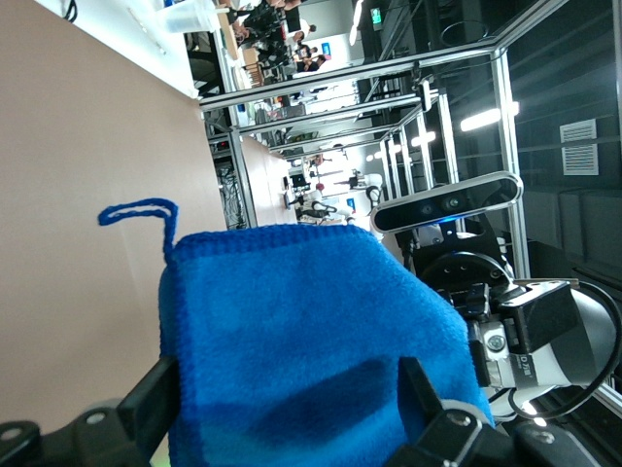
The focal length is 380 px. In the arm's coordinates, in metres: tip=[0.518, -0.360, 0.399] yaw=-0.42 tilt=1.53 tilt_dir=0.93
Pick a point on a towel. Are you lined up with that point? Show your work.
Towel: pixel (288, 321)
Where the gripper would land, going straight down: (290, 380)
Error right in the picture: about -0.023 m
Error up in the picture: about 0.010 m
Picture right, in the arm's axes = (cos(yaw), sin(yaw)) = (cos(-0.42), sin(-0.42)) = (0.913, -0.408)
Picture up, in the arm's axes = (-sin(yaw), cos(yaw)) = (0.408, 0.913)
Move = error right * picture right + error up * picture up = -0.023 * (0.913, -0.408) + 0.010 * (0.408, 0.913) = (-0.017, 0.019) m
New position = tip + move = (0.518, -0.360) + (-0.017, 0.019) = (0.501, -0.341) m
Distance to move = sqrt((-0.017)^2 + 0.019^2) = 0.025 m
Lined up (within 0.02 m)? 0.025 >= 0.02, so no
